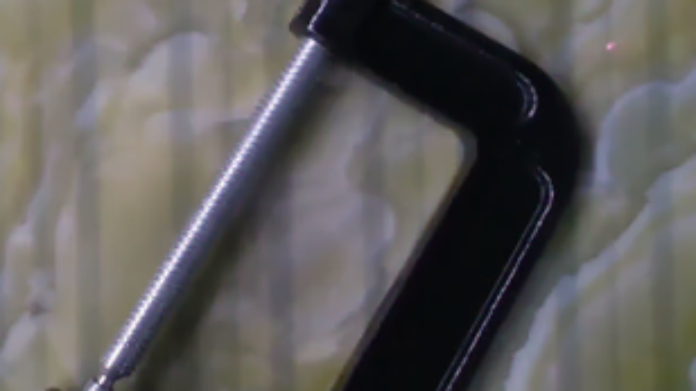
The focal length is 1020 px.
Looking through the camera, the spot at pixel (672, 188) is about 43.1 cm away.
In this image, the depth of the spot at pixel (389, 204) is roughly 42.2 cm.
In this image, the depth of the spot at pixel (423, 376) is roughly 41.0 cm.
The actual distance between the spot at pixel (672, 188) and the spot at pixel (389, 204) is close to 11.6 cm.
